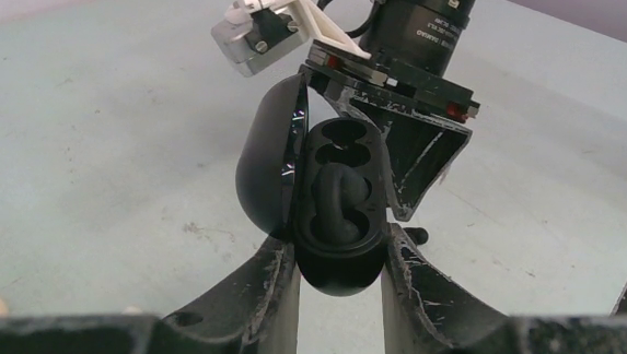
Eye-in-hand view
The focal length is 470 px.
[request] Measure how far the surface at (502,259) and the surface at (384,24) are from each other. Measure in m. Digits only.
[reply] 0.195
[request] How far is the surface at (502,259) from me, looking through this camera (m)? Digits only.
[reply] 0.342
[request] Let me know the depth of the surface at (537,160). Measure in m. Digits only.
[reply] 0.426
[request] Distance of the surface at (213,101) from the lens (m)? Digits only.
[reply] 0.488
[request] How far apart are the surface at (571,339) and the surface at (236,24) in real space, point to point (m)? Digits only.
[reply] 0.232
